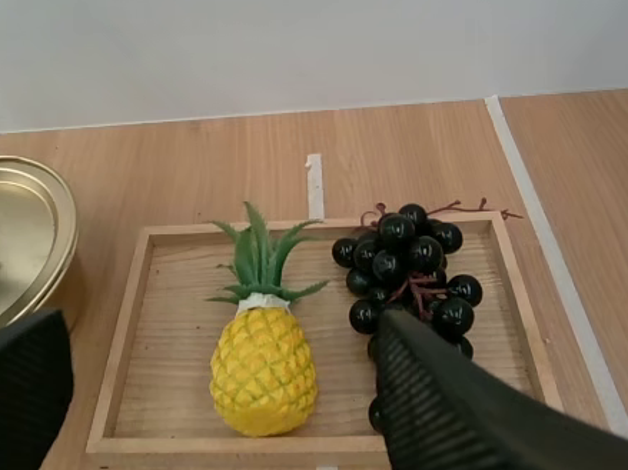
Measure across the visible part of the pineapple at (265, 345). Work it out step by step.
Actual size ≈ 11.2 cm
Endpoints: (260, 436), (271, 238)
Apparent size = √((271 - 260)² + (436 - 238)²) = 198 px
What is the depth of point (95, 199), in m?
0.467
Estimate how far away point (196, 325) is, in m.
0.367
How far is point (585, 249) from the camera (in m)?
0.384
